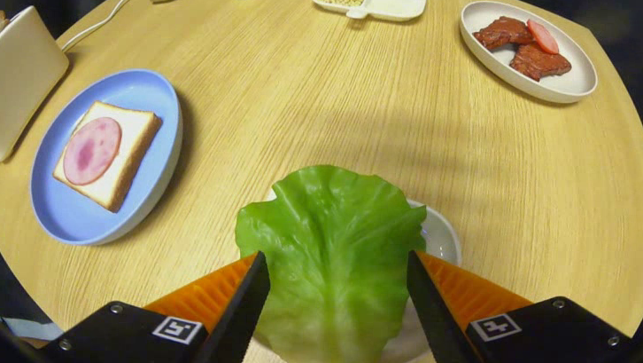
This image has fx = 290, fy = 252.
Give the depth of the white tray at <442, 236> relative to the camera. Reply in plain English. Looking through the camera, the white tray at <442, 236> is about 177 millimeters away.
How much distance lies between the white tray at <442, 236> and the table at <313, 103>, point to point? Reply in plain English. The vector from the white tray at <442, 236> to the table at <313, 103> has a length of 170 millimeters.
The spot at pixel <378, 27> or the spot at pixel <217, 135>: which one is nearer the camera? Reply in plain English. Between the spot at pixel <378, 27> and the spot at pixel <217, 135>, the one closer to the camera is the spot at pixel <217, 135>.
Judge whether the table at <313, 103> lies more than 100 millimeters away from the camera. Yes.
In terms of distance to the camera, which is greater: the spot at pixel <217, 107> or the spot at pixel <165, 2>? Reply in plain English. Given the spot at pixel <217, 107> and the spot at pixel <165, 2>, the farther one from the lens is the spot at pixel <165, 2>.
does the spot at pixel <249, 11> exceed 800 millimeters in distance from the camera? No.
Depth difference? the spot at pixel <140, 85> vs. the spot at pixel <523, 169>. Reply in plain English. The difference in camera distance, the spot at pixel <140, 85> minus the spot at pixel <523, 169>, is 45 millimeters.
